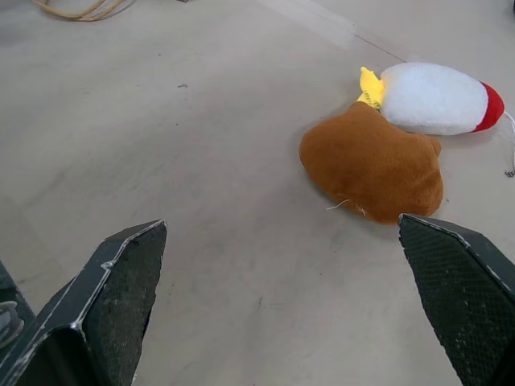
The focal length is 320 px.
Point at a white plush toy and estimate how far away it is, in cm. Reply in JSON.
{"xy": [430, 97], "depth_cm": 24.0}
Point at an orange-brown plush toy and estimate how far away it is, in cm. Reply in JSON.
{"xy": [374, 165], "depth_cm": 19.8}
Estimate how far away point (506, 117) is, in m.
0.273
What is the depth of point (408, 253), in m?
0.099
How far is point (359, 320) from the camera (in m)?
0.177
